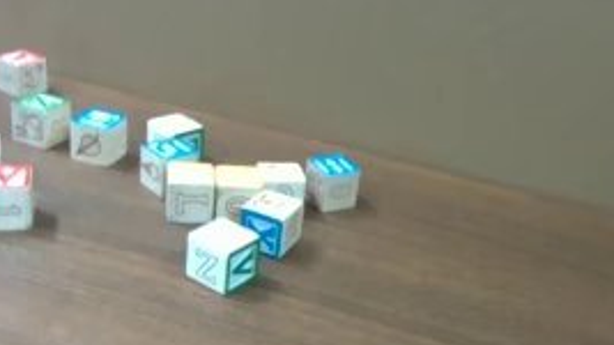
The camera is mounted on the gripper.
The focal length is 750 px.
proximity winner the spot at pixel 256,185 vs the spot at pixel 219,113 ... the spot at pixel 256,185
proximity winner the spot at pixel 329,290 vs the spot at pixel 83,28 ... the spot at pixel 329,290
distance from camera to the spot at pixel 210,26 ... 66.2 cm
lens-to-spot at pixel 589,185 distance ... 60.4 cm
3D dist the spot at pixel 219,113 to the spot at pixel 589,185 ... 33.3 cm
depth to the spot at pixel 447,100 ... 61.7 cm
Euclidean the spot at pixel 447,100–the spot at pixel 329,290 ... 23.3 cm
